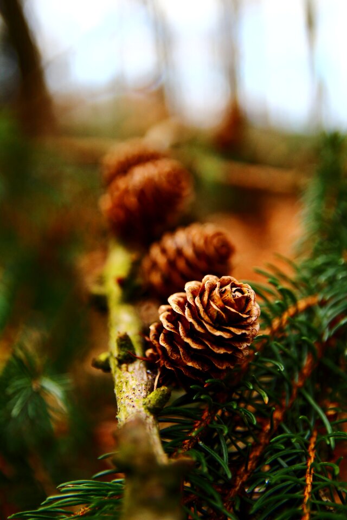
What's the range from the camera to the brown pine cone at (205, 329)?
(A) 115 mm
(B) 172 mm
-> A
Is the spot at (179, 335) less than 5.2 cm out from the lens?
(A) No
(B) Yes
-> A
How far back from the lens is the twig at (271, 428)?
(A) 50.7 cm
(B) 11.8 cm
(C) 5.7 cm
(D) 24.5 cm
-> B
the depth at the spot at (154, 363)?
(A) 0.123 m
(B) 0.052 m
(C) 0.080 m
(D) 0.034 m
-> A
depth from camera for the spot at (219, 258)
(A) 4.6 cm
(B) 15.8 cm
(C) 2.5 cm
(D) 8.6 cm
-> B
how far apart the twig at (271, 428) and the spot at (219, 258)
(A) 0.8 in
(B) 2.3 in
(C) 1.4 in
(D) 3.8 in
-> B
